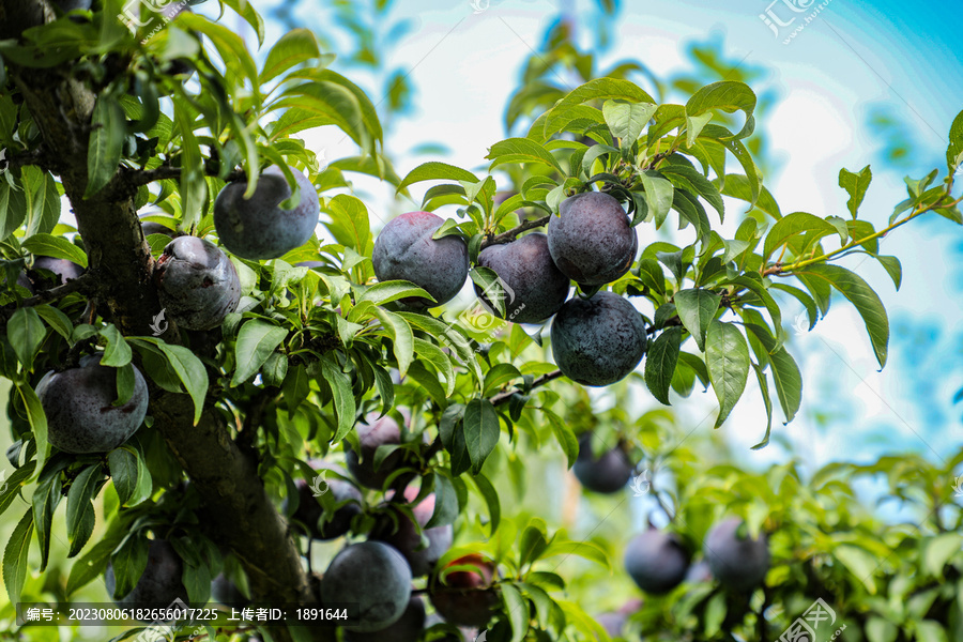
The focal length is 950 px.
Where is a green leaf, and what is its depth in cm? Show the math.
Position in the image: (727, 365)
Endpoints: (721, 424), (724, 323)
Apparent span = sqrt((724 - 721)^2 + (424 - 323)^2) = 101 px
True span: about 5.1 cm
Depth = focal length * true span / apparent span = 950 * 5.1 / 101 = 48.0 cm
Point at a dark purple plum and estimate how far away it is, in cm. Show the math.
Position in the image: (90, 408)
Endpoints: (41, 403), (146, 412)
Apparent span = sqrt((146 - 41)^2 + (412 - 403)^2) = 105 px
True span: about 4.9 cm
Depth = focal length * true span / apparent span = 950 * 4.9 / 105 = 44.3 cm
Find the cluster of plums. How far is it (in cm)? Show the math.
Position in the image: (537, 279)
Endpoints: (379, 234), (644, 322)
Apparent span = sqrt((644 - 379)^2 + (322 - 234)^2) = 279 px
True span: about 15.1 cm
Depth = focal length * true span / apparent span = 950 * 15.1 / 279 = 51.4 cm
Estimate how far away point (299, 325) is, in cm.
48.6
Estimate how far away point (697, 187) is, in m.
0.497
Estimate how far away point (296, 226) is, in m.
0.449
